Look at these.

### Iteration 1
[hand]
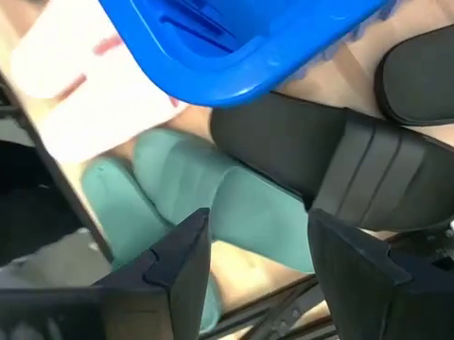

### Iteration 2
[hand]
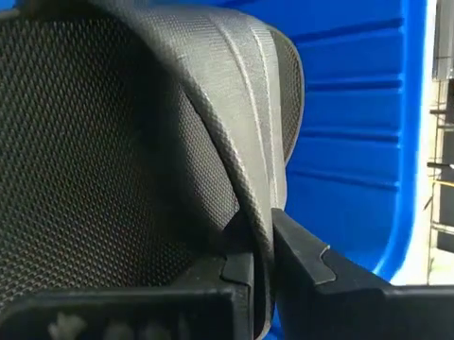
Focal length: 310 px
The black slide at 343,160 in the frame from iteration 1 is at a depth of 10.6 inches.
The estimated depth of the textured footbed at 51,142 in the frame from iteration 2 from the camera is 3.8 inches.
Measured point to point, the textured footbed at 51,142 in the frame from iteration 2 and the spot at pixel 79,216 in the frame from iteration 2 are 1.0 inches apart.
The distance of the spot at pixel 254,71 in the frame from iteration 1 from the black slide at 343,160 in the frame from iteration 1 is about 5.8 inches.
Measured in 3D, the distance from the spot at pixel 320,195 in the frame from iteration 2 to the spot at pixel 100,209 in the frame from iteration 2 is 6.5 inches.
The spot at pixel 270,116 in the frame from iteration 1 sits 13.2 inches from the camera.
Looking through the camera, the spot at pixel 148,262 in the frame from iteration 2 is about 4.4 inches away.
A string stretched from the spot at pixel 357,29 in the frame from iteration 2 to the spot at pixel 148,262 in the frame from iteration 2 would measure 6.6 inches.
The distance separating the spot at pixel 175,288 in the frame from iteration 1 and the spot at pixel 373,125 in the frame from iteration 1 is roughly 10.3 inches.
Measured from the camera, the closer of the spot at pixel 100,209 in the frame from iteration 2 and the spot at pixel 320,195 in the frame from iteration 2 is the spot at pixel 100,209 in the frame from iteration 2.
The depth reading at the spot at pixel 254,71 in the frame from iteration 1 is 6.2 inches.
